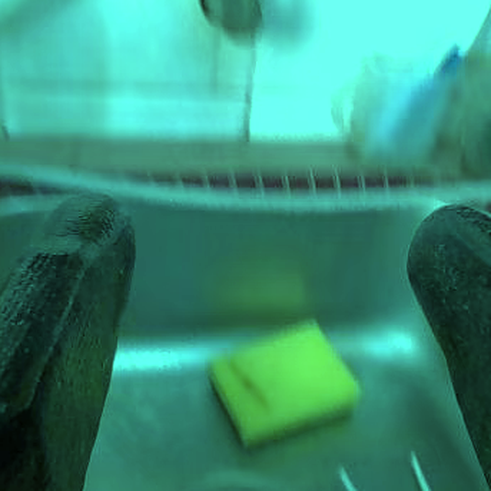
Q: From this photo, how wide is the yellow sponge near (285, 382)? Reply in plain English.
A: roughly 10.0 cm
